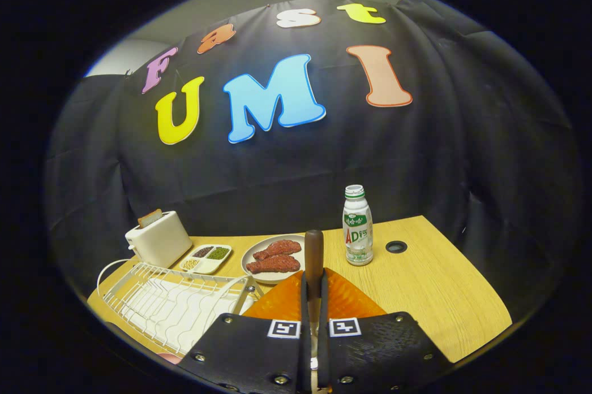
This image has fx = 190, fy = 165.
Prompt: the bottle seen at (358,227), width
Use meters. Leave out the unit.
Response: 0.060

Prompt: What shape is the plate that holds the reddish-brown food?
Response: The plate is round.

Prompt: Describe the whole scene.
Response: A gripper with orange fingers holds a utensil with a dark handle over a light wooden table. On the table are a white toaster, a wire rack, a sectioned dish, a plate of reddish-brown food and a bottle. Behind it hangs a dark cloth with large colourful letters on it.

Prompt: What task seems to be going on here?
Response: It looks like a food preparation or serving task, with the gripper holding a utensil near the food.

